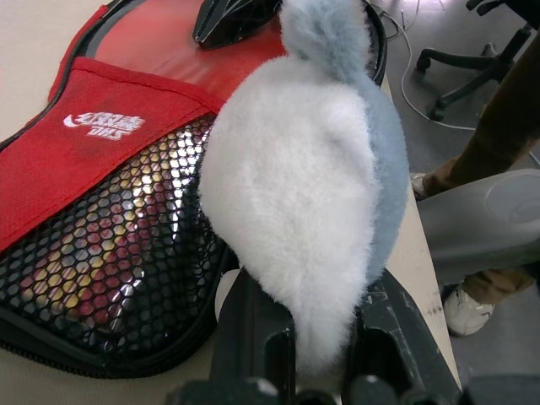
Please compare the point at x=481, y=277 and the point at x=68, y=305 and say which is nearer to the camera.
The point at x=68, y=305

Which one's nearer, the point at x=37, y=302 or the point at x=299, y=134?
The point at x=299, y=134

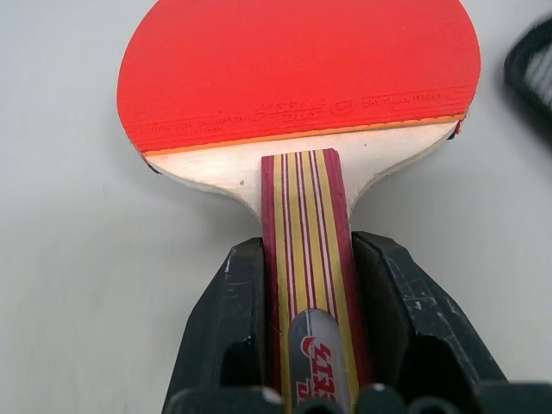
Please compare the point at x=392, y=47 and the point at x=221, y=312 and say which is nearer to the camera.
The point at x=221, y=312

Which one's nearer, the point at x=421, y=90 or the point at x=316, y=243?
The point at x=316, y=243

